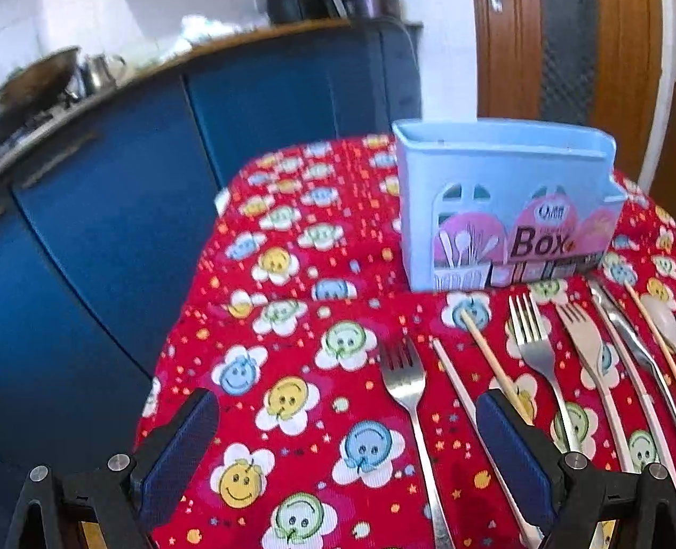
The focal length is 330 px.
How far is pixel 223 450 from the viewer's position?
16.7 cm

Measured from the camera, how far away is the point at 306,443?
6.53 inches

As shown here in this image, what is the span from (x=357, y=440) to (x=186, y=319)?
0.555ft

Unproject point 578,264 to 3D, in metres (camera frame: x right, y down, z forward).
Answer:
(0.199, -0.012, 0.221)

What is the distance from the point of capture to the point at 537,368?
0.169 m

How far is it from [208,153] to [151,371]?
49.6 cm

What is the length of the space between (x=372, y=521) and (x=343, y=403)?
7.0 centimetres

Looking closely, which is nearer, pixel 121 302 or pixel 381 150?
pixel 381 150

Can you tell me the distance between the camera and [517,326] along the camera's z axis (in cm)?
19.4

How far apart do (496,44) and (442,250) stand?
1.457 metres

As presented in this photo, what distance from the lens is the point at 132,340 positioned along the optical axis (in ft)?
1.909

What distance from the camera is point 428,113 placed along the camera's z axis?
1512 mm

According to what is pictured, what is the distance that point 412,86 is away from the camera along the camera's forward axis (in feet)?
4.413

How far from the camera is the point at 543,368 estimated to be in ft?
0.550

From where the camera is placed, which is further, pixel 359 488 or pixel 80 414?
pixel 80 414

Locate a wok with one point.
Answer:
[21, 93]

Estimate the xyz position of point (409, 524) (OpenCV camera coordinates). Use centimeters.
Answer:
(3.4, 12.1, 12.4)
